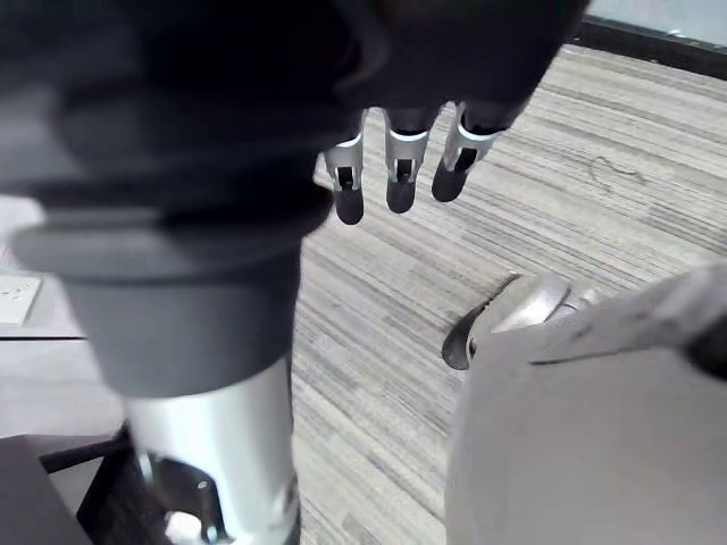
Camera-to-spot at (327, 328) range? approx. 0.726 m
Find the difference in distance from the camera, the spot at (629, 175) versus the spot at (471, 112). approx. 0.443 m
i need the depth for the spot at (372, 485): approx. 0.629 m
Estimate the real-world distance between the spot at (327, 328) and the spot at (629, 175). approx. 0.596 m
